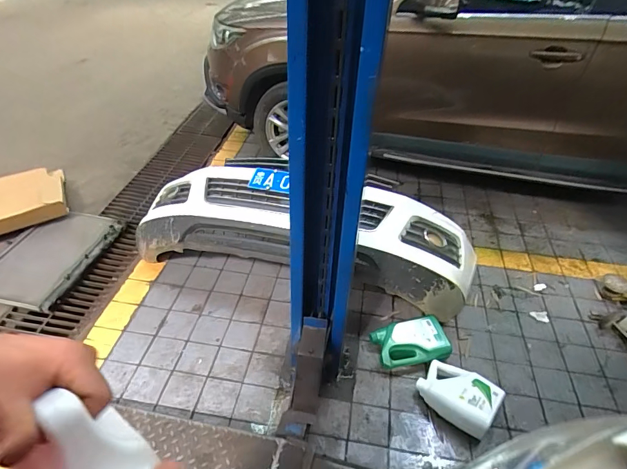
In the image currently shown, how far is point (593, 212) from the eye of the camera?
1.79 m

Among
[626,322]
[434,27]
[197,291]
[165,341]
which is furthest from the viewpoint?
[197,291]

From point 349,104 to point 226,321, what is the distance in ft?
4.26

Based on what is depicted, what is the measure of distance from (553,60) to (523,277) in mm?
888

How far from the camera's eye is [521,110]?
5.285 feet

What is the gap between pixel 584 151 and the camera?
1635mm

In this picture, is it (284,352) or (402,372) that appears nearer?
(402,372)

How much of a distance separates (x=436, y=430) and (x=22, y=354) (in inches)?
56.94

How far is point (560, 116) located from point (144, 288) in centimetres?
204.7

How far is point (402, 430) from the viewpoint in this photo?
1457 mm

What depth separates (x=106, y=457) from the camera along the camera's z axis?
293 mm

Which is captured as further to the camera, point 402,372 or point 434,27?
point 402,372

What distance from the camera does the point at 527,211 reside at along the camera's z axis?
1.97 meters

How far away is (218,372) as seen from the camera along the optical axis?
170.0 cm

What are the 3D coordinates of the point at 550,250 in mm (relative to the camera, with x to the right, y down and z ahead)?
(1085, 75, 1816)

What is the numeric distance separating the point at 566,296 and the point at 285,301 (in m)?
1.23

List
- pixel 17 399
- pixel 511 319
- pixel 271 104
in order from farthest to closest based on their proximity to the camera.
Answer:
pixel 271 104 → pixel 511 319 → pixel 17 399

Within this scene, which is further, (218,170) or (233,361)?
(218,170)

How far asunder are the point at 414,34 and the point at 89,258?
1.86 metres

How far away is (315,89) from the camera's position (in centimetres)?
111.9

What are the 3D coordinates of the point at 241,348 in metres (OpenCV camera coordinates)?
(-0.323, 0.512, 1.783)

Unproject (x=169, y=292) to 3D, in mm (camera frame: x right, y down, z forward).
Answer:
(-731, 294, 2021)

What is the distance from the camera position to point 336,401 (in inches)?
61.83
